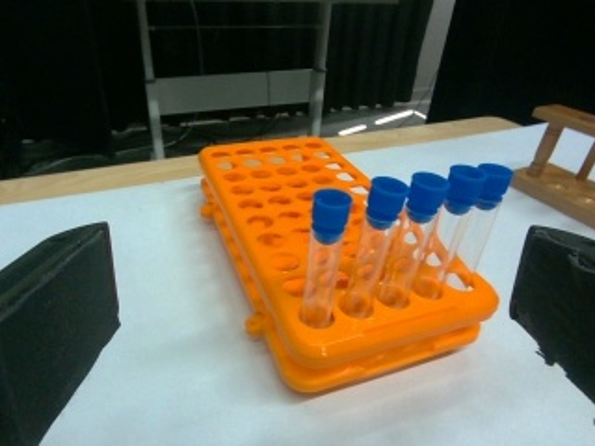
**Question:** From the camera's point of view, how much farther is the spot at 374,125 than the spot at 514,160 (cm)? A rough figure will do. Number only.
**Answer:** 189

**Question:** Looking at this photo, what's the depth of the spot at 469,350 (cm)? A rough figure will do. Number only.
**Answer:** 26

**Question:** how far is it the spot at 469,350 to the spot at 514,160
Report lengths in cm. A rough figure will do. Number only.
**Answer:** 34

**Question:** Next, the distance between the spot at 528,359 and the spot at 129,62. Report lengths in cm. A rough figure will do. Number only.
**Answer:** 213

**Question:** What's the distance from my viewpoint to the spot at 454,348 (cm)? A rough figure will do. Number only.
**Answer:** 24

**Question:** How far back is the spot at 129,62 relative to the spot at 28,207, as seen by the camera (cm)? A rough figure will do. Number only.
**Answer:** 159

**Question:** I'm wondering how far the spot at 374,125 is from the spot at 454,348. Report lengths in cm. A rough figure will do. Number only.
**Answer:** 229

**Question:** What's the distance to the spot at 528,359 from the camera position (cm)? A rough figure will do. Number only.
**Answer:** 25

